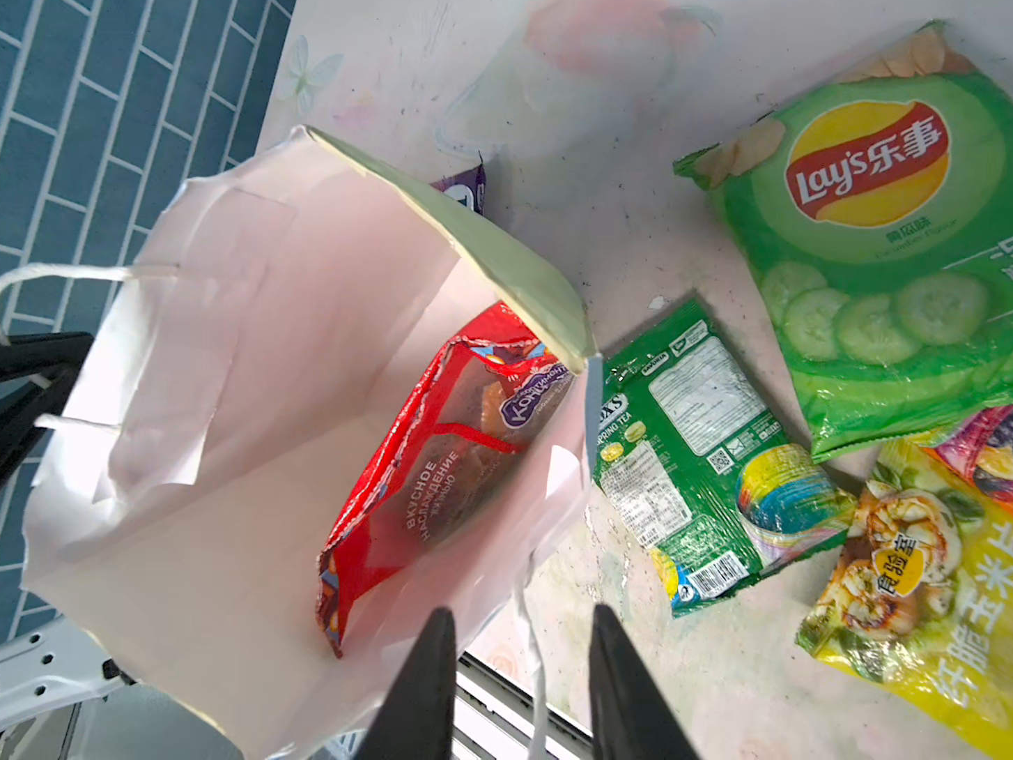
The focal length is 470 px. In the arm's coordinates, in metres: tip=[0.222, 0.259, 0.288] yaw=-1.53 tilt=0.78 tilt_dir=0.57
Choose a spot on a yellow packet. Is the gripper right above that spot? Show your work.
Yellow packet: at (947, 618)
Where the gripper would land: (681, 507)
Error right in the image ≈ 0.131 m
Error up in the image ≈ -0.046 m
Image right, in the arm's axes = (cos(yaw), sin(yaw)) = (cos(-1.53), sin(-1.53)) = (0.041, -0.999)
Image up, in the arm's axes = (-sin(yaw), cos(yaw)) = (0.999, 0.041)
Move = error right × image right + error up × image up = 0.131 × (0.041, -0.999) + (-0.046) × (0.999, 0.041) = (-0.041, -0.133) m
New position = tip + move = (0.222, 0.259) + (-0.041, -0.133) = (0.181, 0.126) m
Length of the move = √((-0.041)² + (-0.133)²) = 0.139 m
Lined up (within 0.02 m)? 0.139 ≥ 0.02, so no
